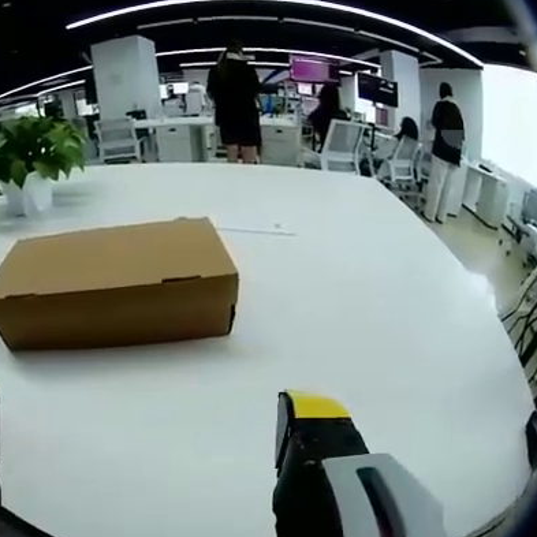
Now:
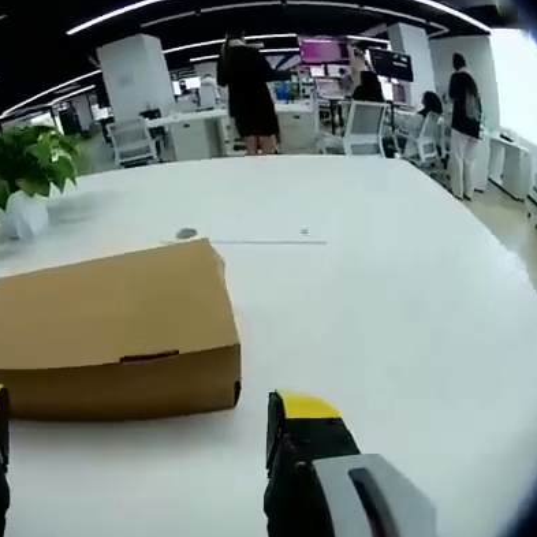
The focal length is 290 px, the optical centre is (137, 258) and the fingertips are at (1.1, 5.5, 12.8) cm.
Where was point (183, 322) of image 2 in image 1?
[198, 262]
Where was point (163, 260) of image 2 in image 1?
[175, 227]
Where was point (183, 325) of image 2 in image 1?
[198, 264]
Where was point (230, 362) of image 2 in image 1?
[228, 290]
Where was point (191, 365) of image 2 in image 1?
[204, 288]
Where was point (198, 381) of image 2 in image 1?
[204, 305]
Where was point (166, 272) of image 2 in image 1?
[180, 234]
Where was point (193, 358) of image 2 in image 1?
[205, 283]
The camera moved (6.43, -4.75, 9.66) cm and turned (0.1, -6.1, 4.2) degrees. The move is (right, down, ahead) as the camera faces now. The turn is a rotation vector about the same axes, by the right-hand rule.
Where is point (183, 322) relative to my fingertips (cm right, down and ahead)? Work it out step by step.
Match in image 1: (198, 262)
Lens distortion: small
With the camera's turn undone = (198, 262) rotated by (-0.1, 6.1, -4.2) degrees = (231, 257)
Parallax in y = 257 - 322 = -65 px
Pixels from centre = 257 - 258 = -1 px
Depth = (focal length * move down - pixels from centre * move ahead) / parallax = (290 * (-4.75) - (-1) * 9.66) / (-65) = (-1377.5 - (-9.66)) / (-65) = -1367.84 / (-65) = 21.0 cm
Right of the camera ≈ 3.5 cm
Down from the camera ≈ 4.8 cm
Offset = (right, down, depth) - fingertips = (3.5, 4.8, 21.0) - (1.1, 5.5, 12.8) = (2.4, -0.7, 8.2) cm
Between the fingers? no
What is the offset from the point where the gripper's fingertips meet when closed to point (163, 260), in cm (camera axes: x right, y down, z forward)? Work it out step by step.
Match in image 1: (175, 227)
Lens distortion: small
With the camera's turn undone = (175, 227) rotated by (-0.1, 6.1, -4.2) degrees = (205, 223)
Parallax in x = 205 - 163 = 42 px
Pixels from centre = 205 - 137 = 68 px
Depth = (focal length * move right - pixels from centre * move ahead) / parallax = (290 * 6.43 - 68 * 9.66) / 42 = (1864.7 - 656.88) / 42 = 1207.82 / 42 = 28.8 cm
Right of the camera = (x - centre x) * depth / focal length = (163 - 137) * 28.8 / 290 = 2.6 cm
Down from the camera = (y - centre y) * depth / focal length = (260 - 258) * 28.8 / 290 = 0.2 cm
Offset = (right, down, depth) - fingertips = (2.6, 0.2, 28.8) - (1.1, 5.5, 12.8) = (1.5, -5.3, 16.0) cm
Between the fingers? no
